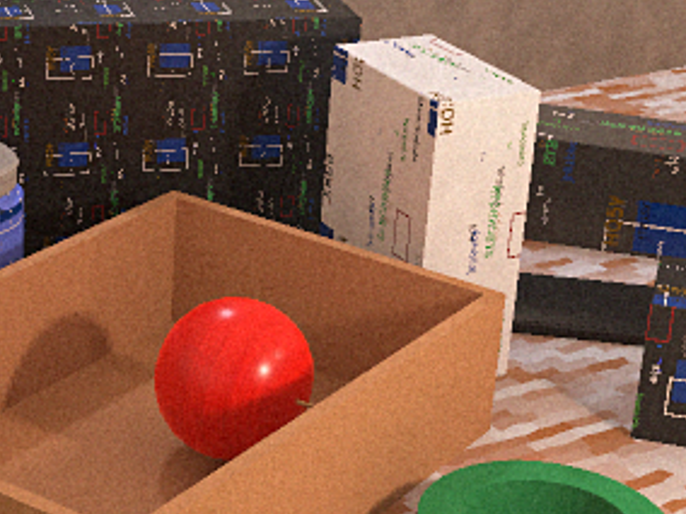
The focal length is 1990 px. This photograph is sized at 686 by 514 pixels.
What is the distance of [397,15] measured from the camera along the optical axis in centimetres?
273.7

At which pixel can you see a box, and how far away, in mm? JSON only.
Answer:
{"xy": [158, 100], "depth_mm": 1066}

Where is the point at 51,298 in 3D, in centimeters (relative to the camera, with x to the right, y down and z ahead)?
(-14.4, 2.0, 97.6)

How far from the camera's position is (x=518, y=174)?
1.005 m

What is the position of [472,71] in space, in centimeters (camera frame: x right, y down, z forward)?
(6.5, -9.4, 101.2)

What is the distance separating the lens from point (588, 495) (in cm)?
89.8

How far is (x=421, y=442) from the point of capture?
0.928 m

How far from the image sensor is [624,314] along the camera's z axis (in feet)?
3.664

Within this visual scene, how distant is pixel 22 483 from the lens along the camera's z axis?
904 mm

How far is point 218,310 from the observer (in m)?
0.915

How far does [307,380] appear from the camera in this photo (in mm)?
924
